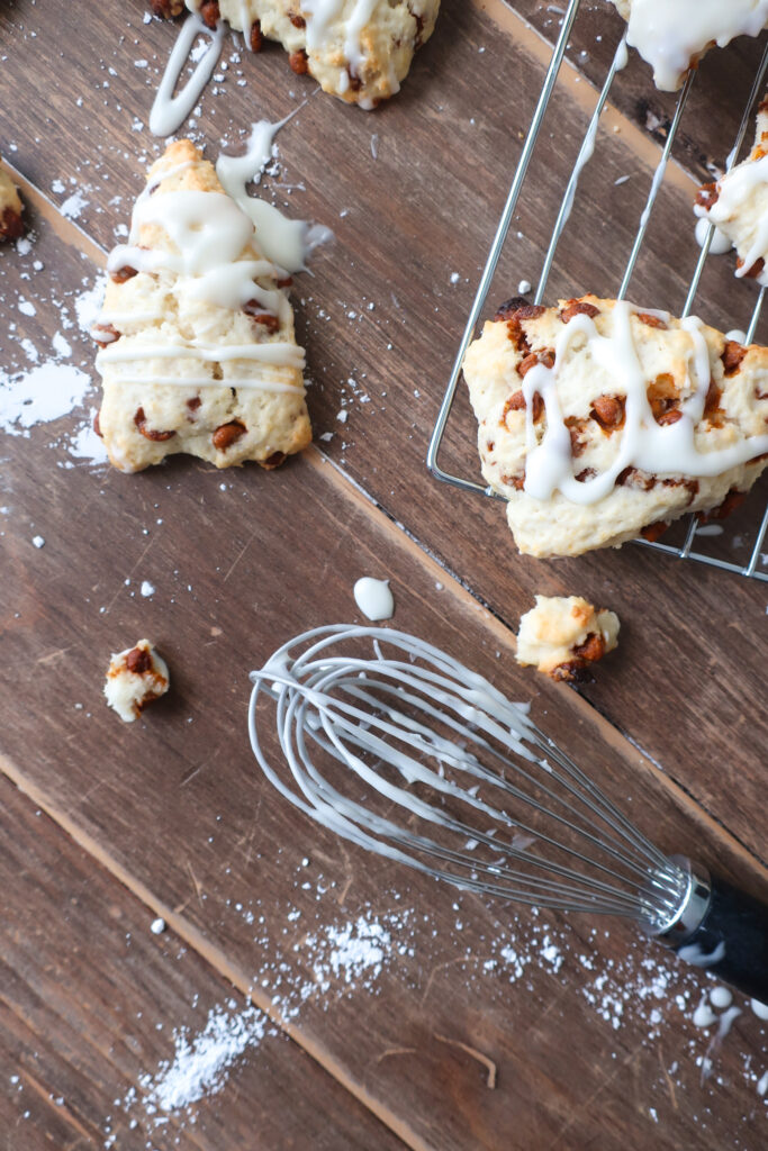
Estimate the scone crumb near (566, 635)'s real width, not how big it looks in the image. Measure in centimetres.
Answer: 2.8
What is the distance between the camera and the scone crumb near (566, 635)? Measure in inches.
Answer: 13.2
